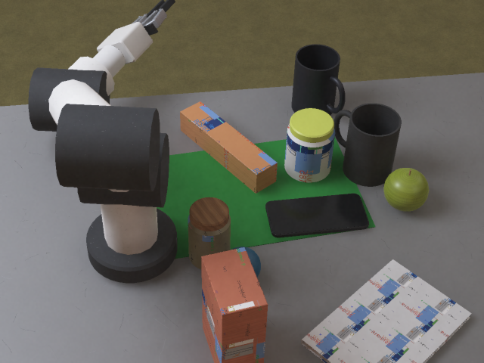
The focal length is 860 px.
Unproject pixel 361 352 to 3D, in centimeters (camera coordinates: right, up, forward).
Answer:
(16.4, -23.3, 117.4)

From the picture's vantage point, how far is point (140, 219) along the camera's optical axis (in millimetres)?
1211

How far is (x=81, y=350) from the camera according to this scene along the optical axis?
3.868 ft

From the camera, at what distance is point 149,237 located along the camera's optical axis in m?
1.25

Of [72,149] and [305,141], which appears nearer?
[72,149]

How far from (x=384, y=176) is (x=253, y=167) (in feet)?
0.71

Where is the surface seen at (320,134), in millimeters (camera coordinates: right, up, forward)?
(123, 73, 1347)

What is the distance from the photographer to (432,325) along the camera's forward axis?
1.21 meters

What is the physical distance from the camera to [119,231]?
122.3 cm

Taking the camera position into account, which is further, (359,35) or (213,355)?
(359,35)

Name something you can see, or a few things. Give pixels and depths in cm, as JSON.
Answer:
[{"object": "jar", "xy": [208, 228], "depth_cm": 121.2}, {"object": "mug", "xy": [317, 82], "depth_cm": 147.4}]

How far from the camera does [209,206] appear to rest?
4.048ft

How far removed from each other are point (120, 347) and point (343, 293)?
33.2cm

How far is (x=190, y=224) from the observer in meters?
1.23

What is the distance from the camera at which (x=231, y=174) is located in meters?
1.43

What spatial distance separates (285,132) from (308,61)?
0.449 feet

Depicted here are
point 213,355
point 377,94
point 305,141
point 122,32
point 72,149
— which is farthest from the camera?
point 377,94

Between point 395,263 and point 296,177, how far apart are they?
22.9 centimetres
